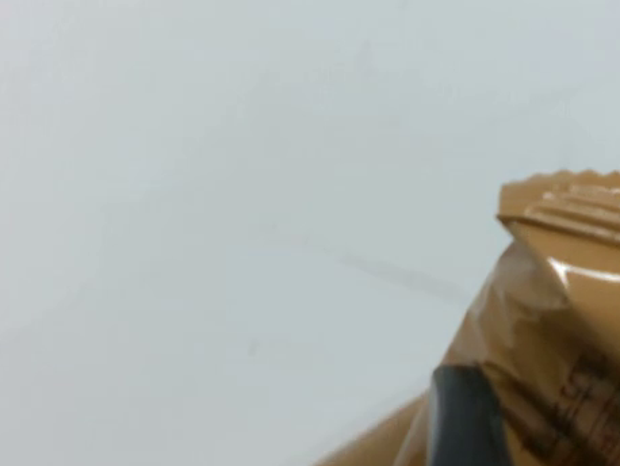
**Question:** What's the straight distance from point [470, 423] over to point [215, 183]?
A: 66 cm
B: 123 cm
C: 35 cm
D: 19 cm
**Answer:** D

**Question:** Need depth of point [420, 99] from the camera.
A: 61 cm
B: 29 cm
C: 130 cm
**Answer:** B

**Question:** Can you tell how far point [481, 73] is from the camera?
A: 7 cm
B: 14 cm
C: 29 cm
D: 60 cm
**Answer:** C

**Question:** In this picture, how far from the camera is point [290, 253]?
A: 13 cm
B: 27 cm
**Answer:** B

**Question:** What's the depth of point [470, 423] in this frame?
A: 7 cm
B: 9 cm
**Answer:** B

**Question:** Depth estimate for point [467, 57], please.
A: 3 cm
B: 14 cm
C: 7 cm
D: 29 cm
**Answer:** D

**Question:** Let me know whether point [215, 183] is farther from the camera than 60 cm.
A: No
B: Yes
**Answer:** A

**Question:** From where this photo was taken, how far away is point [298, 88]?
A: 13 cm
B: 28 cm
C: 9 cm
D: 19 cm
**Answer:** B

